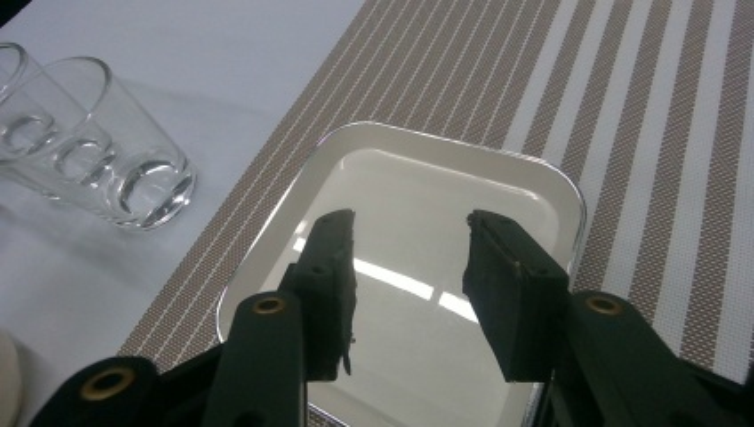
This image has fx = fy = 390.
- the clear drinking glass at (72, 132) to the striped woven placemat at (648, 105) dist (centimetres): 30.5
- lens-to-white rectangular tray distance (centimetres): 18.1
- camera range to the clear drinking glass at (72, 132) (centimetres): 18.1
